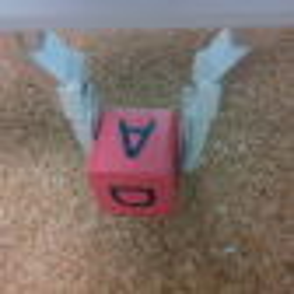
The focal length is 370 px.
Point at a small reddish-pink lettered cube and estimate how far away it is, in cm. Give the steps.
Position in the image: (131, 169)
Edges: (133, 110), (133, 211)
Size in pixels = 211 − 110 = 101 px
Physical size ≈ 4.5 cm
Distance = focal length × physical size ÷ size in pixels = 370 × 4.5 ÷ 101 = 16.5 cm
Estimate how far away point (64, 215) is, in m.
0.177
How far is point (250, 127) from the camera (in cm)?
19.9
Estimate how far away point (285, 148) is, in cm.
18.7
